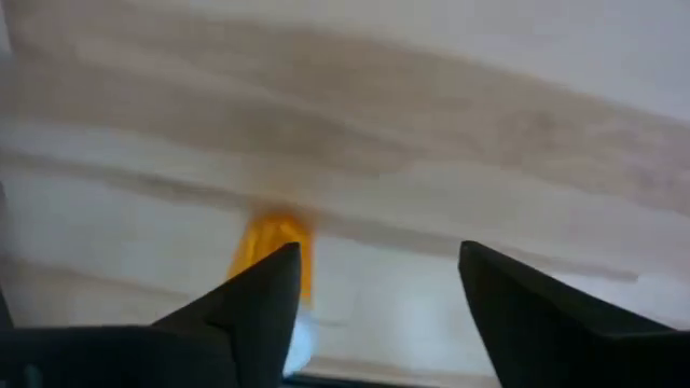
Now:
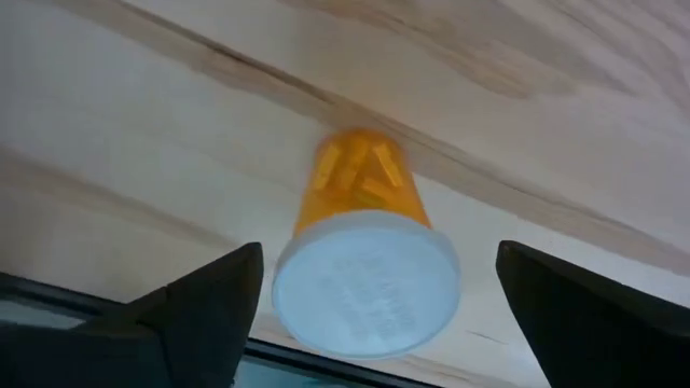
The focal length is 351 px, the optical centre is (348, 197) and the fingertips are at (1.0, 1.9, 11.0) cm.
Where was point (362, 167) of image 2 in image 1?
[273, 241]
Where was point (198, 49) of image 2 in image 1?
[142, 183]
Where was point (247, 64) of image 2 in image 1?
[182, 186]
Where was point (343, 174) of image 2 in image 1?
[262, 248]
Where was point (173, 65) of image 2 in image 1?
[129, 194]
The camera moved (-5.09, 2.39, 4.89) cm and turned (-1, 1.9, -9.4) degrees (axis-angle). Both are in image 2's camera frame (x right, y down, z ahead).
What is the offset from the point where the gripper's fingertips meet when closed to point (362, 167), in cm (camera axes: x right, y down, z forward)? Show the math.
Same point in image 1: (273, 241)
Lens distortion: small
Without the rotation = (273, 241) rotated by (1, -1.9, 9.4) degrees = (255, 221)
Shift in x = 255 − 362 = -107 px
Pixels from centre = 255 − 348 = -93 px
Depth = (focal length × move right − pixels from centre × move ahead) / shift = (351 × (-5.09) − (-93) × 4.89) / (-107) = (-1786.59 − (-454.77)) / (-107) = -1331.82 / (-107) = 12.4 cm
Right of the camera = (x − centre x) × depth / focal length = (362 − 348) × 12.4 / 351 = 0.5 cm
Down from the camera = (y − centre y) × depth / focal length = (167 − 197) × 12.4 / 351 = -1.1 cm
Offset = (right, down, depth) − fingertips = (0.5, -1.1, 12.4) − (1.0, 1.9, 11.0) = (-0.5, -3.0, 1.4) cm
If I closed now, would that point be between the fingertips? no
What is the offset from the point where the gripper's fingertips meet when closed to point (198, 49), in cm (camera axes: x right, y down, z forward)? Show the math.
Same point in image 1: (142, 183)
Lens distortion: small
Without the rotation = (142, 183) rotated by (1, -1.9, 9.4) degrees = (131, 141)
Shift in y = 141 − 49 = 92 px
Pixels from centre = 141 − 197 = -56 px
Depth = (focal length × move down − pixels from centre × move ahead) / shift = (351 × 2.39 − (-56) × 4.89) / 92 = (838.89 − (-273.84)) / 92 = 1112.73 / 92 = 12.1 cm
Right of the camera = (x − centre x) × depth / focal length = (198 − 348) × 12.1 / 351 = -5.2 cm
Down from the camera = (y − centre y) × depth / focal length = (49 − 197) × 12.1 / 351 = -5.1 cm
Offset = (right, down, depth) − fingertips = (-5.2, -5.1, 12.1) − (1.0, 1.9, 11.0) = (-6.2, -7.0, 1.1) cm
If I closed now, would that point be between the fingertips? no
